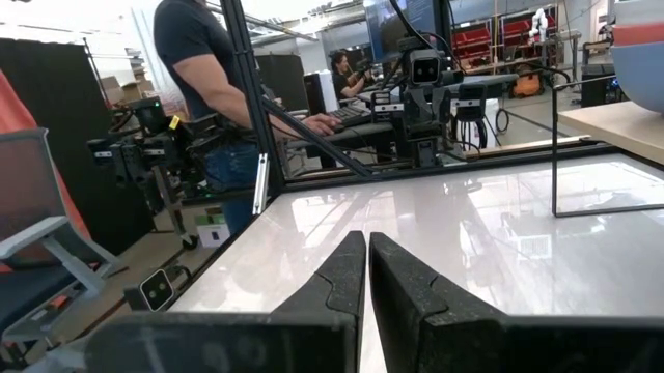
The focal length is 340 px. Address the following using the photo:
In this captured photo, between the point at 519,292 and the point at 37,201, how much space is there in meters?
1.255

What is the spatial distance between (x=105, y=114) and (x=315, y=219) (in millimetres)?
2987

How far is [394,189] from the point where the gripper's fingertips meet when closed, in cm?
62.1

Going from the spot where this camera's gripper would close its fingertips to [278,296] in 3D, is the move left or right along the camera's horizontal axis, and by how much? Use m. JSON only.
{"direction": "left", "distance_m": 0.085}

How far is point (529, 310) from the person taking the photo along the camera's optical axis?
0.329 meters

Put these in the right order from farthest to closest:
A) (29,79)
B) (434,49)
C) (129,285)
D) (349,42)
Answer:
1. (349,42)
2. (29,79)
3. (434,49)
4. (129,285)

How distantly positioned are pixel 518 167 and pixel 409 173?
22.4 cm

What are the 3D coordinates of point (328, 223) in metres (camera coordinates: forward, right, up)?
(0.619, -0.016, -0.061)

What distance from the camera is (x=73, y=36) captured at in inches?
121.56

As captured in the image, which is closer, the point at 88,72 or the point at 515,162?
the point at 515,162

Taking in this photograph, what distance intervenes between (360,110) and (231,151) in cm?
67.1

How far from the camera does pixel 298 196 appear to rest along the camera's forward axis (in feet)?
2.606

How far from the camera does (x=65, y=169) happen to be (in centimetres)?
242.5

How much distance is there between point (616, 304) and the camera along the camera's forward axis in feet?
1.037

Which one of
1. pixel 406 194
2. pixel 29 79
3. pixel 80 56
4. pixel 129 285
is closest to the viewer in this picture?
pixel 129 285

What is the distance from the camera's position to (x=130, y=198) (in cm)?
301.2

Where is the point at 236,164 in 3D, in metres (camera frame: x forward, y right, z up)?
(0.937, -0.281, 0.071)

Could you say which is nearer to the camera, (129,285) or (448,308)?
(448,308)

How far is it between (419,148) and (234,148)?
508mm

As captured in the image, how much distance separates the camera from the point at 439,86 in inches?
22.62

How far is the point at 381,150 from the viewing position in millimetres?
1192

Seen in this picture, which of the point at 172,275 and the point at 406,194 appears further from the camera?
the point at 406,194

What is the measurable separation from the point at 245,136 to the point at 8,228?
0.795 meters

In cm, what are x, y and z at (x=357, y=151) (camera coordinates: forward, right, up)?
(118.3, 7.0, 13.2)

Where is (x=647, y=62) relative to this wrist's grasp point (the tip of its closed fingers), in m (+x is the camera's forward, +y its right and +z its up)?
(0.184, 0.261, 0.130)

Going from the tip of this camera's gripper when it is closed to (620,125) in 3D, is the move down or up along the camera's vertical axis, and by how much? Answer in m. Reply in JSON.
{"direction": "up", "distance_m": 0.081}

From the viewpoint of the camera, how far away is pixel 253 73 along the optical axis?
29.45 inches
